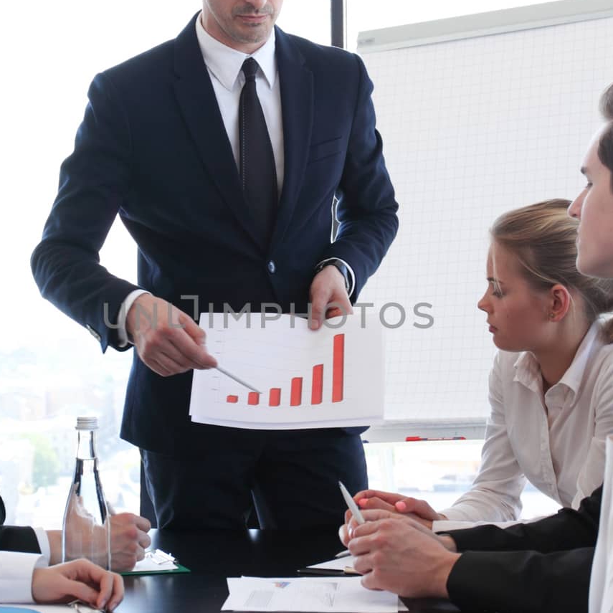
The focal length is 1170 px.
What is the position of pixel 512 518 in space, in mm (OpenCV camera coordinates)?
(394, 405, 2259)

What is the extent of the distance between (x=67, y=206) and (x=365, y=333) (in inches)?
26.7

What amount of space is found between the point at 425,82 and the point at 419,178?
0.95 ft

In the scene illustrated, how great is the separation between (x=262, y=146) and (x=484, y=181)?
121 centimetres

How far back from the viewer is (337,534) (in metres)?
2.10

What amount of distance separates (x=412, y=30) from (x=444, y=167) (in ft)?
1.43

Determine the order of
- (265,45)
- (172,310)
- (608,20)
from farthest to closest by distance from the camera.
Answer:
(608,20) → (265,45) → (172,310)

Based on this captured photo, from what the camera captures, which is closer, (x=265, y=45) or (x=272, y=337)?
(x=272, y=337)

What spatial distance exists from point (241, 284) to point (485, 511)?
636 millimetres

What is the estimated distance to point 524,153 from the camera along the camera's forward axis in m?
3.41

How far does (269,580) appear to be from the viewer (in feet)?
5.20

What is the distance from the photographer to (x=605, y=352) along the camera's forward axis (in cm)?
209

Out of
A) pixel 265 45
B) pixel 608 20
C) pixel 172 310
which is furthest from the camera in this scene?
pixel 608 20

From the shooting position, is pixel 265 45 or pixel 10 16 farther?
pixel 10 16

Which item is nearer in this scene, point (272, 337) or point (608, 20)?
point (272, 337)

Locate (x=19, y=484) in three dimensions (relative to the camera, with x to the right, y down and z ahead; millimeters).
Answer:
(-879, 545, 3563)

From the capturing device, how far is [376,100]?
3.54 metres

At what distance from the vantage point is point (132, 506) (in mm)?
3619

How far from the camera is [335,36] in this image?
3652 mm

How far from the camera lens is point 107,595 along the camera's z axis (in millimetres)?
1415

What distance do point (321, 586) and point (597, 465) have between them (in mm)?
616

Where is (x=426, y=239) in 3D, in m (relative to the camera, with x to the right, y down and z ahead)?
(0.35, -0.20, 3.46)

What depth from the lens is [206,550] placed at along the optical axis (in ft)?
6.15
